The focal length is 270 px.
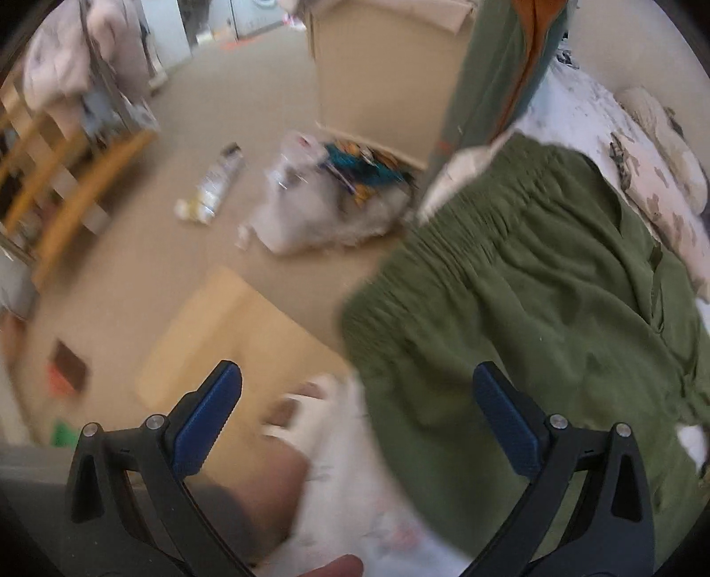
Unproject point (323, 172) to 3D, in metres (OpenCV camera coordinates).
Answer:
(-0.078, -0.269, 0.609)

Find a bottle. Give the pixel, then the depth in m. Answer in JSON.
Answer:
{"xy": [213, 184], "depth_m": 0.709}

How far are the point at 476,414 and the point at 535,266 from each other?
0.091m

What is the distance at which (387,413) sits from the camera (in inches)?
5.04

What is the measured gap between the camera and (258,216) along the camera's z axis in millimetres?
677

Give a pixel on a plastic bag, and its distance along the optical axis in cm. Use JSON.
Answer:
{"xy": [311, 200], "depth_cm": 60.3}

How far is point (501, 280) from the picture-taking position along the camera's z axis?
127 mm

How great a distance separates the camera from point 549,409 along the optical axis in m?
0.110

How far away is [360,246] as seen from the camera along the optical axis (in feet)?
2.246

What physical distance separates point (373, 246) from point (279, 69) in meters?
1.179

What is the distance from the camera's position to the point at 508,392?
7.9 centimetres

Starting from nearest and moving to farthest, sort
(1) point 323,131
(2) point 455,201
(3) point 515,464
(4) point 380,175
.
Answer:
(3) point 515,464 → (2) point 455,201 → (4) point 380,175 → (1) point 323,131

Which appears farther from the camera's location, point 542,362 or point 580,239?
point 580,239

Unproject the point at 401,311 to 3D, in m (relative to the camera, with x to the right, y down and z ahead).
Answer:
(0.022, 0.013, 0.132)

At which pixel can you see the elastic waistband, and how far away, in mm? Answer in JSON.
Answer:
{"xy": [448, 249], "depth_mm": 132}

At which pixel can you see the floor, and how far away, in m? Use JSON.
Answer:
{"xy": [200, 275], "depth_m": 0.643}

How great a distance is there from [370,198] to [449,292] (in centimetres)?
54.3

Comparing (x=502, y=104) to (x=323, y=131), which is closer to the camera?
(x=502, y=104)

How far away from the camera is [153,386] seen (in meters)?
0.430

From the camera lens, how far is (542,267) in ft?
0.447

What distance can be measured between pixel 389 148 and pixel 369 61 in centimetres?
24.4

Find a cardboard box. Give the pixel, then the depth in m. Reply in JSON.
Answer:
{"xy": [222, 337], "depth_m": 0.471}
